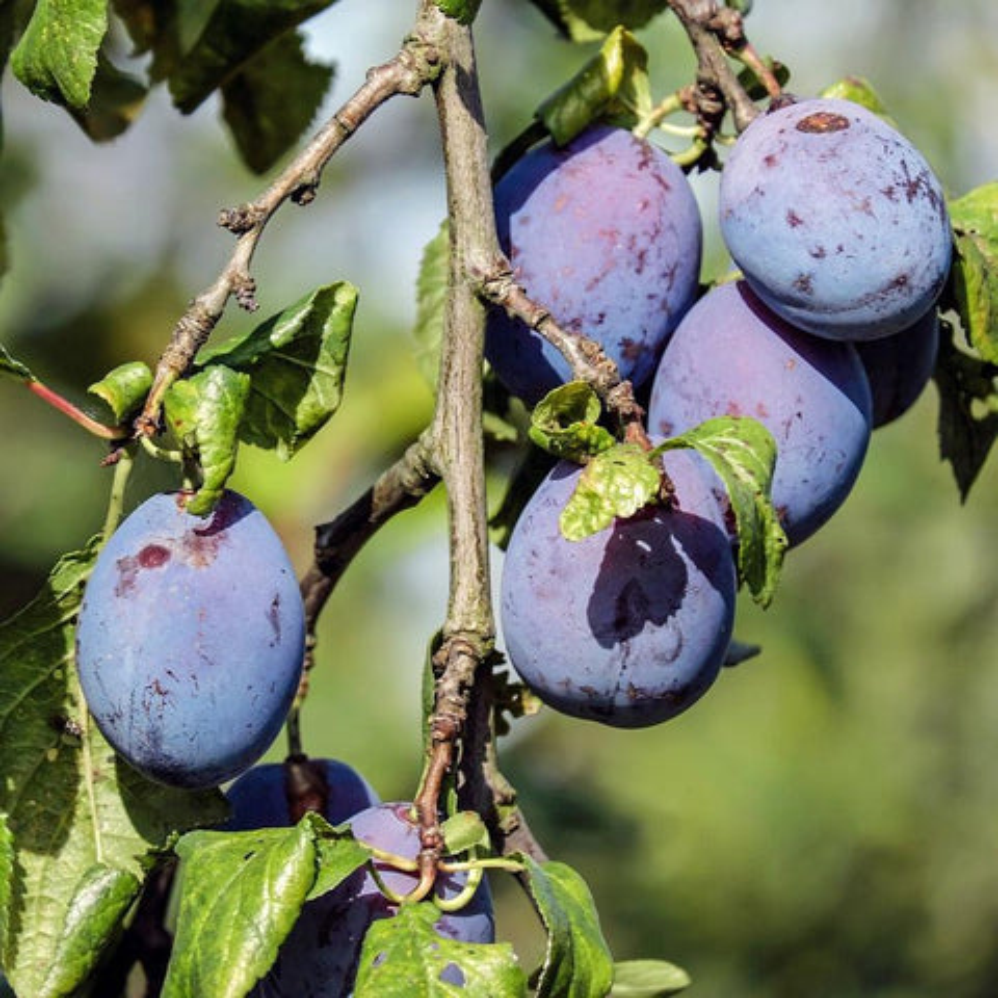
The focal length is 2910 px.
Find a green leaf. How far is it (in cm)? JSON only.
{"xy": [745, 493], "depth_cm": 46.6}
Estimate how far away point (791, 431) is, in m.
0.523
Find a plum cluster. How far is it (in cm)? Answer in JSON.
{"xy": [712, 356], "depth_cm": 52.2}
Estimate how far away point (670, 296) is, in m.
0.541
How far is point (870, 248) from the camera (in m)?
0.505
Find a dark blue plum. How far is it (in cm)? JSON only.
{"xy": [192, 639], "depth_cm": 46.5}
